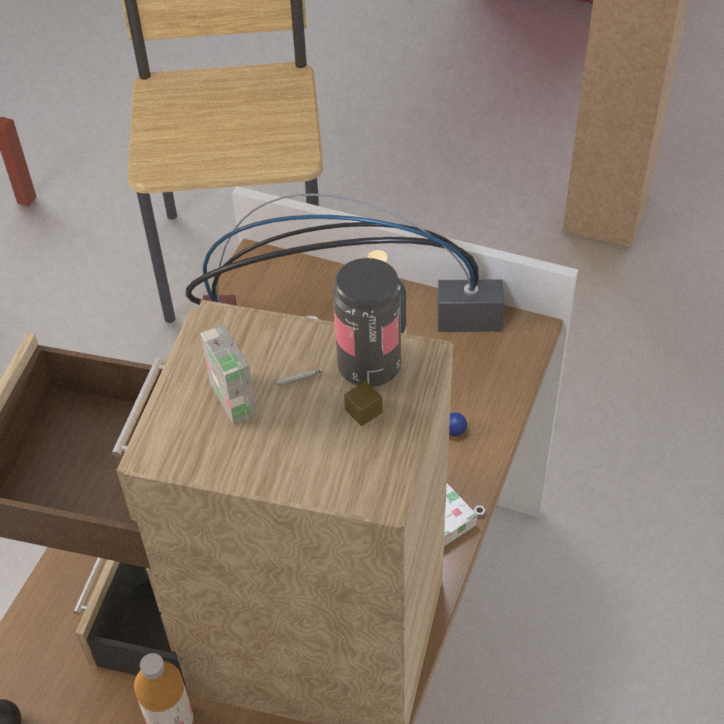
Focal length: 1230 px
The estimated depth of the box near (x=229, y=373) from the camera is 1.3 m.
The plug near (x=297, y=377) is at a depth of 1.4 m.
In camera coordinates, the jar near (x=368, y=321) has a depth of 1.3 m.
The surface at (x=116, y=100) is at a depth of 3.7 m.
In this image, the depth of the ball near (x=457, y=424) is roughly 2.0 m.
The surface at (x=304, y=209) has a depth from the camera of 2.2 m.
